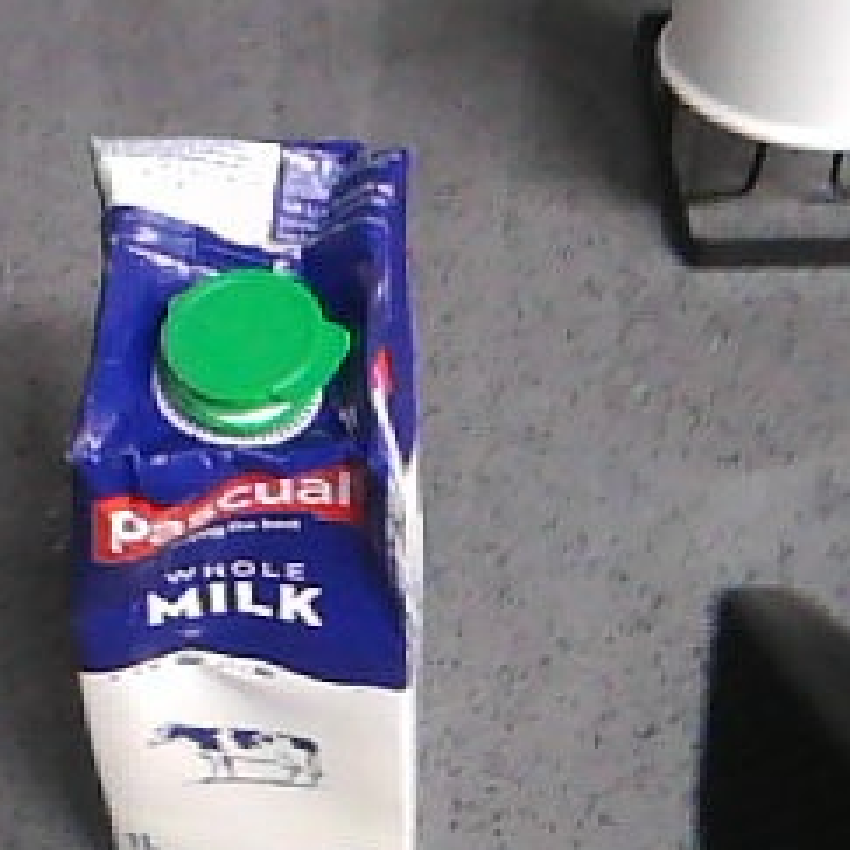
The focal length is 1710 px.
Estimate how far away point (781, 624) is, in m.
0.106
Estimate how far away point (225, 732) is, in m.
0.389
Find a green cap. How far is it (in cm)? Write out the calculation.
Pixel: (253, 348)
Edges: (162, 353), (348, 353)
Size in the image = 348 - 162 = 186 px
Real size ~ 3.4 cm
Distance = focal length * real size / size in the image = 1710 * 3.4 / 186 = 31.3 cm
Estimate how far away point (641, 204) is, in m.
0.625
